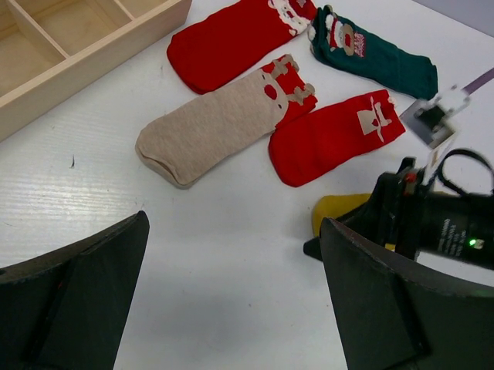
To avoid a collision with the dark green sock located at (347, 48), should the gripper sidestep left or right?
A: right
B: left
B
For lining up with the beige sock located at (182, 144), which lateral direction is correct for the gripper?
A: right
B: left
B
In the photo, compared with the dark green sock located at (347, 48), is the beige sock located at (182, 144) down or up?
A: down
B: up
A
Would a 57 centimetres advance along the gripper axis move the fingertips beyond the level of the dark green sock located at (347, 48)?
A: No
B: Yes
B
